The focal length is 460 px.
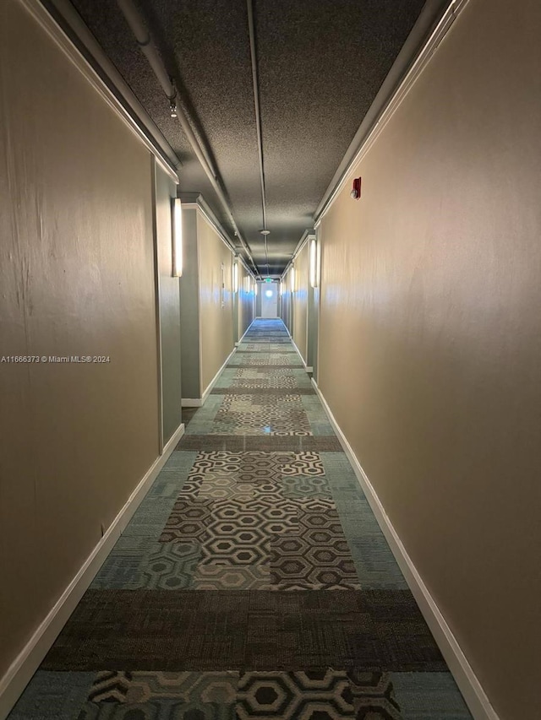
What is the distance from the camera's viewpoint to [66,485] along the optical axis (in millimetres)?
1997

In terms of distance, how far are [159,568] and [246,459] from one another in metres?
1.61

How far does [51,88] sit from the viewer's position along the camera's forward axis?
1.87m

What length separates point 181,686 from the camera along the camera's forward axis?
1.65m

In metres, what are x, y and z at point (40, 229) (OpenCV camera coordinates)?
(-0.89, -0.51, 1.78)

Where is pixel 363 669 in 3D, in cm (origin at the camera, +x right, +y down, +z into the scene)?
(35, 116, 172)

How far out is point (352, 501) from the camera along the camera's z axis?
3145 mm

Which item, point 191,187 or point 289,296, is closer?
point 191,187

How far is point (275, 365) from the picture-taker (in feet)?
30.6

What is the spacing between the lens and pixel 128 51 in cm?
230

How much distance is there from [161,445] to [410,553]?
2.20 meters

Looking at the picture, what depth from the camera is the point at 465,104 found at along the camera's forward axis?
1659mm

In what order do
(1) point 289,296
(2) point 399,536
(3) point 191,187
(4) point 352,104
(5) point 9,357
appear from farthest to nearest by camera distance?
(1) point 289,296
(3) point 191,187
(4) point 352,104
(2) point 399,536
(5) point 9,357

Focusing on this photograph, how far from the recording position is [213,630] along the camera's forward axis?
6.31ft

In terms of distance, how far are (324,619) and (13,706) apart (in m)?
1.18

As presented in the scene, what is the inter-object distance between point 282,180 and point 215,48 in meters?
2.65

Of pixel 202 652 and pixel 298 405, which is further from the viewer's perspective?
pixel 298 405

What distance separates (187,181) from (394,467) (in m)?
3.74

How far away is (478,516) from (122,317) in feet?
7.15

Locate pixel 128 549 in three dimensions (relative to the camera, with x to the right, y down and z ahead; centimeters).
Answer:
(-78, 105, 254)

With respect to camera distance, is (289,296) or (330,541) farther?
(289,296)

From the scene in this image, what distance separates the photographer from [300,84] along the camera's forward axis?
2.67m

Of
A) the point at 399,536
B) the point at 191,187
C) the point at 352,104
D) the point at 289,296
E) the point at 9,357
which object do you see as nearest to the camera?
the point at 9,357
